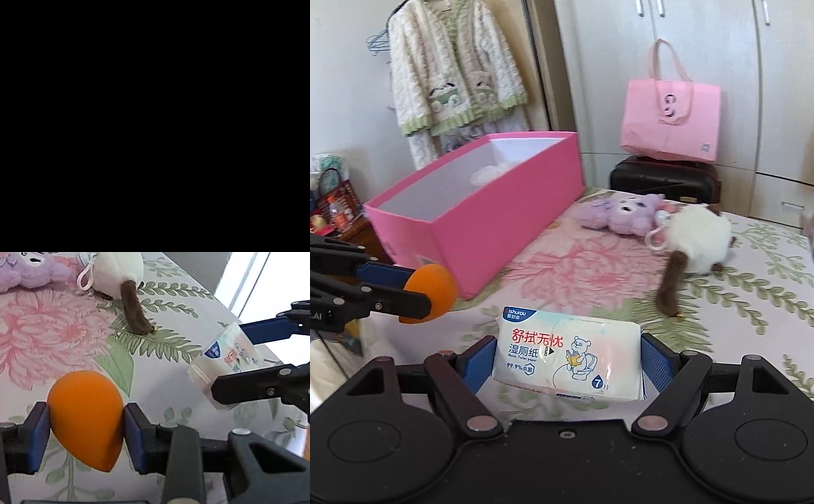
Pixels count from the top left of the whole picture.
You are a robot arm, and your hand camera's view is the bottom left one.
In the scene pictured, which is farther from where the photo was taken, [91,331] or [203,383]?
[91,331]

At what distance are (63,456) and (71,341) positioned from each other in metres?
0.136

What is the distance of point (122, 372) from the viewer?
328 millimetres

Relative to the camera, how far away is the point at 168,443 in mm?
113

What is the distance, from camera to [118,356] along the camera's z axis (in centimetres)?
34.2

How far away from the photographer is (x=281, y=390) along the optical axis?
0.185 metres

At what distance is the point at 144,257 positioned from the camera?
1.715 feet

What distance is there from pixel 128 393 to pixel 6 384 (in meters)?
0.111

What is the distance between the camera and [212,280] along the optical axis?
87.2 cm

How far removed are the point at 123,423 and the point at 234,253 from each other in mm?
765

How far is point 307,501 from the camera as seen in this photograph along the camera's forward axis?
2.61 inches

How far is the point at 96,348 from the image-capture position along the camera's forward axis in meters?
0.339

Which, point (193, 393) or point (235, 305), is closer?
point (193, 393)

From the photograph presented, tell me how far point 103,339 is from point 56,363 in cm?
6.6

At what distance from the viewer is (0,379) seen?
0.891 ft

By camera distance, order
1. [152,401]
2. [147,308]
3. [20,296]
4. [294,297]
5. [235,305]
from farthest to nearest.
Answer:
1. [294,297]
2. [235,305]
3. [147,308]
4. [20,296]
5. [152,401]

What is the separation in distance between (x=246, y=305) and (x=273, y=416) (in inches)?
27.37

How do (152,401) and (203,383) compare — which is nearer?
(203,383)

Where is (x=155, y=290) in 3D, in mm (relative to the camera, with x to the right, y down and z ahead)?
(3, -122, 456)

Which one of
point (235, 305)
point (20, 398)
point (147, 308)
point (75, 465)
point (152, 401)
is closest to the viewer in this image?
point (75, 465)

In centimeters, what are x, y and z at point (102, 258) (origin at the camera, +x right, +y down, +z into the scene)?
(-5.8, -13.8, 36.6)

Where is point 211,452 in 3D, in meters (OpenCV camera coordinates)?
(0.018, 0.023, 0.102)

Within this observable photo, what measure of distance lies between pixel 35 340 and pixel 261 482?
29.0 cm
